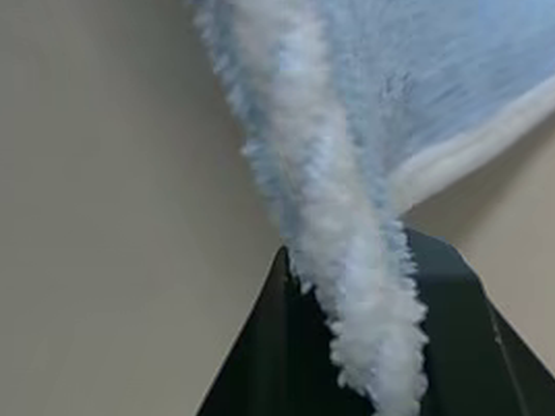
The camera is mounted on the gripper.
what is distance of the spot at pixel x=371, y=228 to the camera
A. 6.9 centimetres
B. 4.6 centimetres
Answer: A
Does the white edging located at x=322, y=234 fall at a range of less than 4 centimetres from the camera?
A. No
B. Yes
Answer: A
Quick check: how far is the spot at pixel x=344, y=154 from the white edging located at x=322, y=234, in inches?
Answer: 0.3 inches
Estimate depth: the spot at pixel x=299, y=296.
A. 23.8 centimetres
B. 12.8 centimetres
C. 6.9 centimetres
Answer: C
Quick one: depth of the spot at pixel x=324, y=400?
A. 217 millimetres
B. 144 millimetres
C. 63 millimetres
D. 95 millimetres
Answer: C
